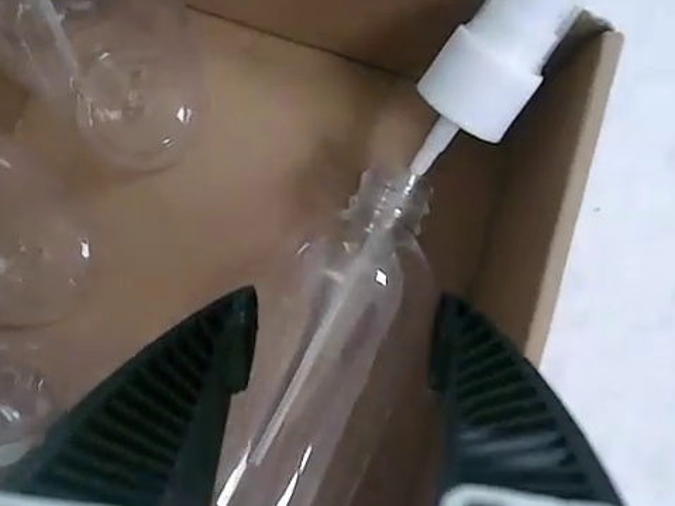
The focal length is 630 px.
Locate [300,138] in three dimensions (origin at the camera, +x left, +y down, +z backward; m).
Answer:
(0.012, -0.036, -0.201)

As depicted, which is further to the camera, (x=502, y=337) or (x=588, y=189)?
(x=588, y=189)

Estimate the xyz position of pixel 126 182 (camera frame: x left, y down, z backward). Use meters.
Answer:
(0.066, -0.022, -0.195)

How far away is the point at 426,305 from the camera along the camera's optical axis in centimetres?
18.9

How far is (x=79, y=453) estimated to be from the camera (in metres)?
0.087

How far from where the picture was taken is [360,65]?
208 mm

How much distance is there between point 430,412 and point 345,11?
118mm

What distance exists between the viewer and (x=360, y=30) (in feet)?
0.626

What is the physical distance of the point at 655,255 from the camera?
20.2cm

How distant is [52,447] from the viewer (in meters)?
0.087

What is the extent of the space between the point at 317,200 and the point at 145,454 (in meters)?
0.118

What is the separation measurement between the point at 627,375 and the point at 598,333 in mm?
14

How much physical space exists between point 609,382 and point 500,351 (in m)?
0.094

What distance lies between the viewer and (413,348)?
187 millimetres

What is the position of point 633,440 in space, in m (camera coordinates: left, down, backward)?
(-0.085, 0.054, -0.190)

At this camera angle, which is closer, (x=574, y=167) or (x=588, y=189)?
(x=574, y=167)

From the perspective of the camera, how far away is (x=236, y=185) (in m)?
0.197

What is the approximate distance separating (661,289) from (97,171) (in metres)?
0.177

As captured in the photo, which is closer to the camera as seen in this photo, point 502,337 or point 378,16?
point 502,337

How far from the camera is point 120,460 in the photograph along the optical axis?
0.089 meters

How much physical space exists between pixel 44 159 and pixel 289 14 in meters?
0.089
